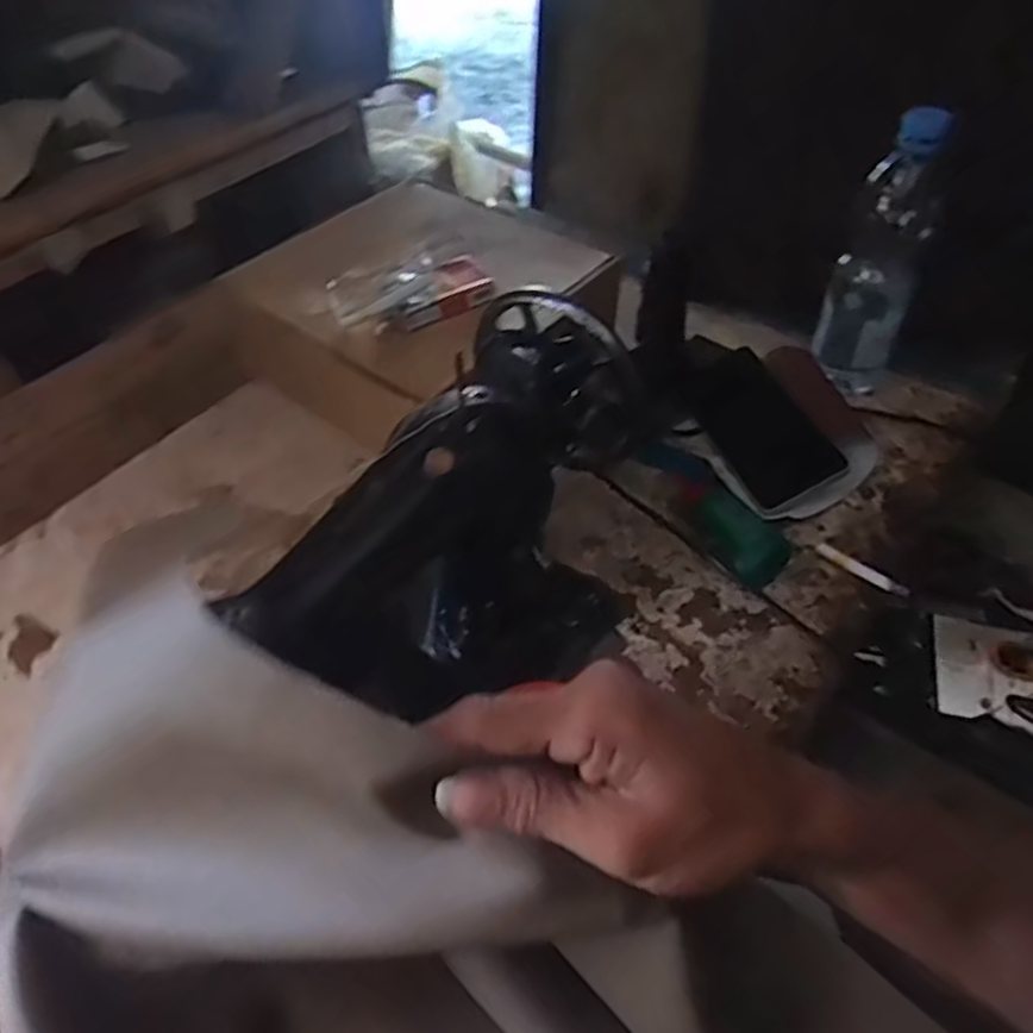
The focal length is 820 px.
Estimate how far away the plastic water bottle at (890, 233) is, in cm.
69.1
